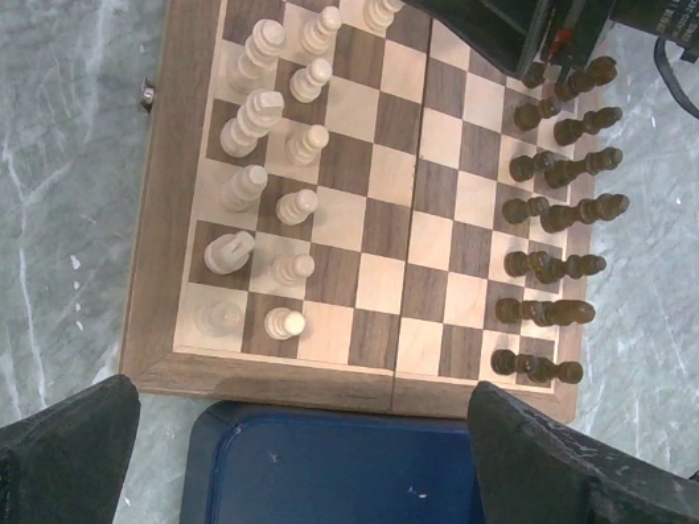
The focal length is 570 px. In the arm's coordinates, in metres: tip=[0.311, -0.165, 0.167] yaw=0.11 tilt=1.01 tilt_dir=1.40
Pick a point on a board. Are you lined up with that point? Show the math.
Board: pixel (408, 238)
Where the gripper would land, going straight down: (194, 370)
Error right in the picture ≈ 0.118 m
Error up in the picture ≈ 0.075 m
Picture right, in the arm's axes = (cos(yaw), sin(yaw)) = (cos(0.11), sin(0.11)) = (0.994, 0.110)
Picture up, in the arm's axes = (-sin(yaw), cos(yaw)) = (-0.110, 0.994)
Move = error right × picture right + error up × picture up = 0.118 × (0.994, 0.110) + 0.075 × (-0.110, 0.994) = (0.109, 0.088) m
New position = tip + move = (0.311, -0.165) + (0.109, 0.088) = (0.420, -0.077) m
Distance to move = √(0.109² + 0.088²) = 0.140 m
Lined up (within 0.02 m)? 0.140 ≥ 0.02, so no
